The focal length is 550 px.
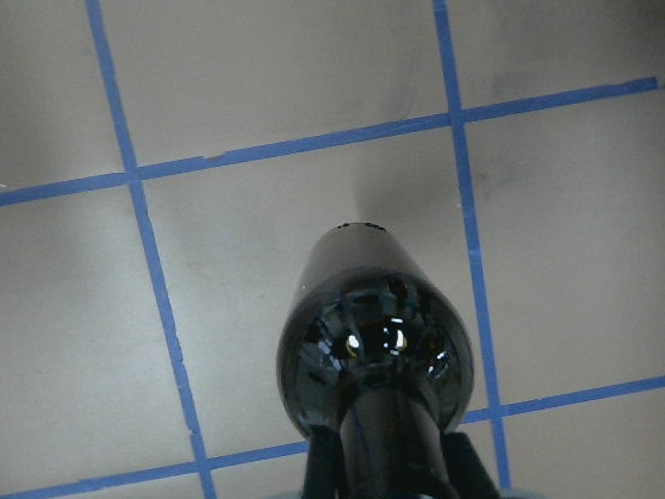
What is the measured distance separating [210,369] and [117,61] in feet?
0.794

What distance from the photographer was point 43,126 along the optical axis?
1.358ft

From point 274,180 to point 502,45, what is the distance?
19.5 cm

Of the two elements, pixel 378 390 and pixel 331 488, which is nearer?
pixel 331 488

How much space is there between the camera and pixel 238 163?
419mm

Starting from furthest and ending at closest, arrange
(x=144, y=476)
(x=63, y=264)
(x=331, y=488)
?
(x=144, y=476) > (x=63, y=264) > (x=331, y=488)

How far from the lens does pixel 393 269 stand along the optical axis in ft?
0.673

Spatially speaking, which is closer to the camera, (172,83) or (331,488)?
(331,488)

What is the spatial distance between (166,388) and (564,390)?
0.324 meters

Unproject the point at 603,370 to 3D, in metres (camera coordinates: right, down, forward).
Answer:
(0.223, 0.100, 0.447)

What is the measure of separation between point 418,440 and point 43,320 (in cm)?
39.2

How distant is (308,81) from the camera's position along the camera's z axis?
410mm

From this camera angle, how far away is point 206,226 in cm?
42.6

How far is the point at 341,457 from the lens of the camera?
0.480 ft

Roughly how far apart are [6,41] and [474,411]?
0.453 metres

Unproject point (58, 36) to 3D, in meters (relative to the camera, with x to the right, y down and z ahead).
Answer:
(-0.195, -0.153, 0.404)

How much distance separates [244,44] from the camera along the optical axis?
1.332 feet

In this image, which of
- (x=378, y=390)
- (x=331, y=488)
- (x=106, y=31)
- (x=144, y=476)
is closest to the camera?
(x=331, y=488)

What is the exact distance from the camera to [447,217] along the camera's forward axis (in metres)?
0.426

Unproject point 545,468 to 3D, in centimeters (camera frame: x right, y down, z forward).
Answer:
(18.0, 18.6, 46.0)

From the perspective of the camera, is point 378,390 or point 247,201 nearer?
point 378,390

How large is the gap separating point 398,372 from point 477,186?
28.5 centimetres

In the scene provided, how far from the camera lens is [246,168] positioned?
16.53 inches
